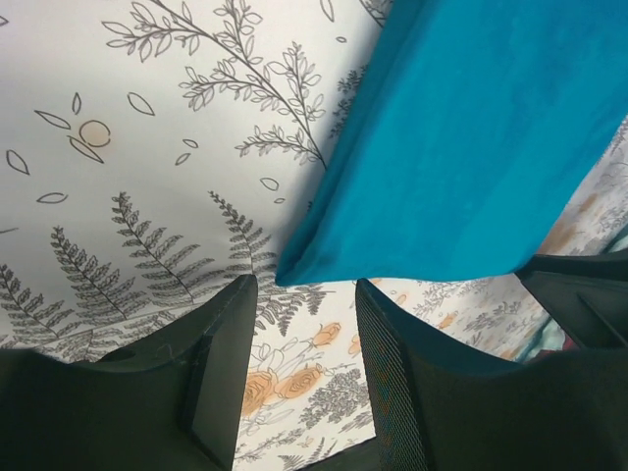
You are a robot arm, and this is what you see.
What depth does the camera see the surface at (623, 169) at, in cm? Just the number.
34.5
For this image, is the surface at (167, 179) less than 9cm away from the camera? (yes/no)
No
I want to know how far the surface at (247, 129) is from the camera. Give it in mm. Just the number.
124
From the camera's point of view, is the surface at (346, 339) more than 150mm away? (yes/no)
Yes
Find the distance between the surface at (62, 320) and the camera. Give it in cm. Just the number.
12.5
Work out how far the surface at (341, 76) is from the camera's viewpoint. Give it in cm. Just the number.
13.2
